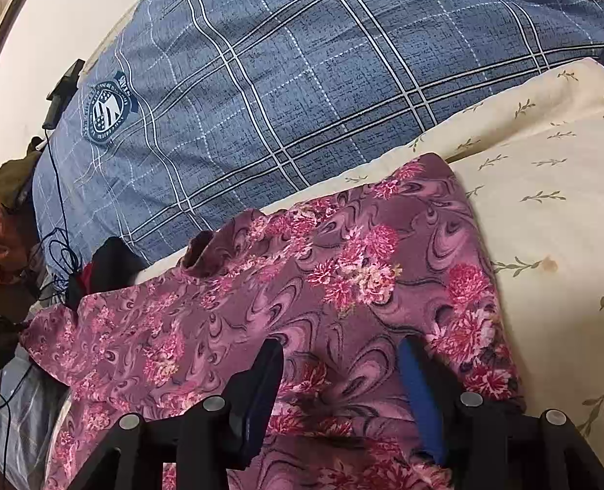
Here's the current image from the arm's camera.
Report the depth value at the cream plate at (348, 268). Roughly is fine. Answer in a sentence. I don't see the cream plate anywhere in the frame.
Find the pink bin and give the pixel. I'd need a view that shows the pink bin, and this one doesn't.
